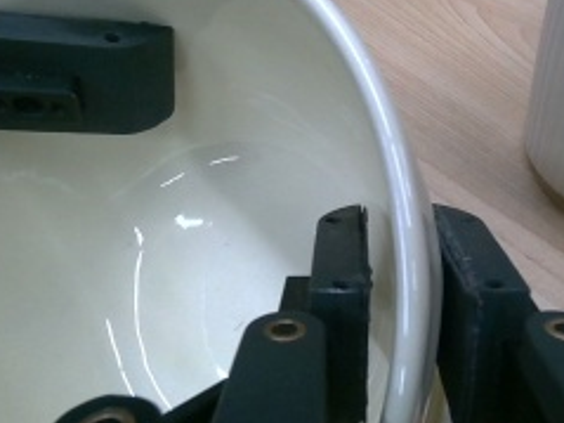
Quick one: point 204,55 nearer the lens than point 536,183? (yes/no)
Yes
Could you work out the distance between point 558,180 and point 522,8 in inches? Number only.
5.0
Say the depth of point 284,145. (in inches) Number only.
5.8
